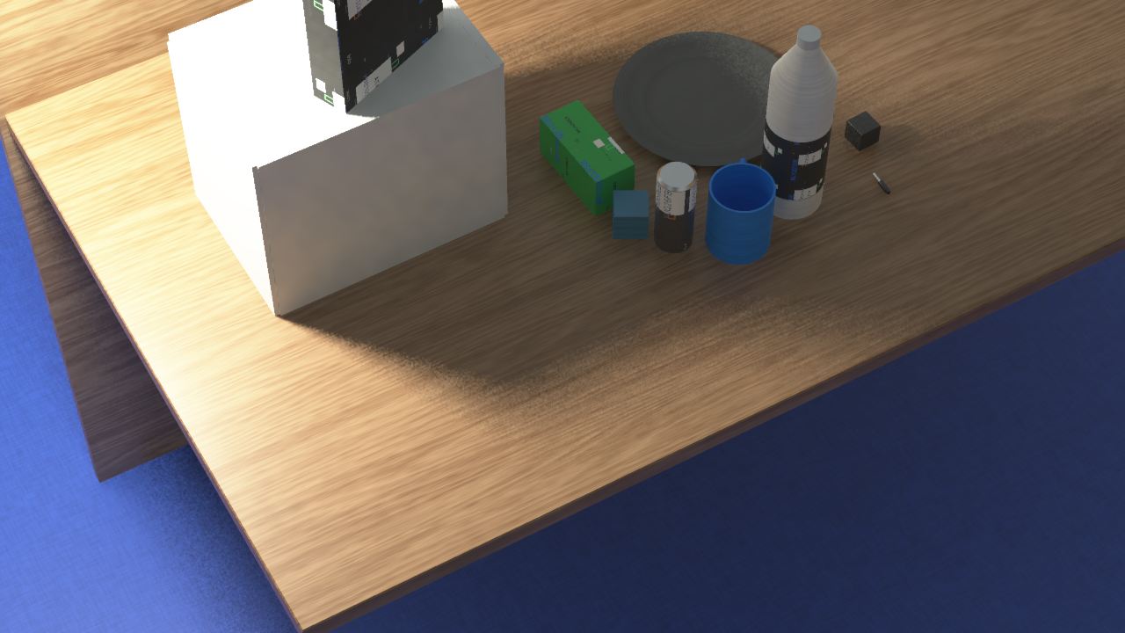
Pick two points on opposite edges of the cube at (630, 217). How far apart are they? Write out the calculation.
Real span ≈ 6.4 cm
Edge pixels: (630, 191), (630, 238)
Span in pixels = 238 - 191 = 47 px
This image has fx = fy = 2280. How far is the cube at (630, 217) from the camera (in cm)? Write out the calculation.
Distance = focal length · real span / span in pixels = 2280 · 6.4 / 47 = 310.5 cm
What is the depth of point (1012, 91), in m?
3.260
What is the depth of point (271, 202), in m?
2.833
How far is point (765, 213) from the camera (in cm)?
299.6
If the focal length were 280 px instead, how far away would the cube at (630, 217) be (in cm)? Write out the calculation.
Distance = focal length · real span / span in pixels = 280 · 6.4 / 47 = 38.1 cm
